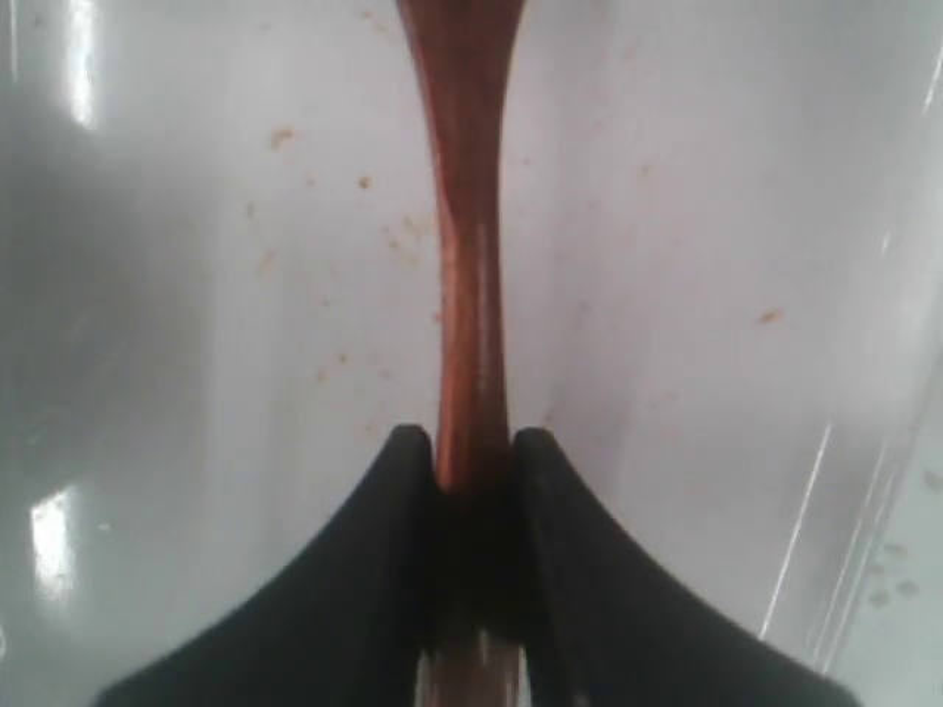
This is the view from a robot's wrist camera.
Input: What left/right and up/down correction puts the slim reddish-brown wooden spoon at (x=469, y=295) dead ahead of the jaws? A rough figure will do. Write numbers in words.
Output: Right: zero centimetres, then up: four centimetres
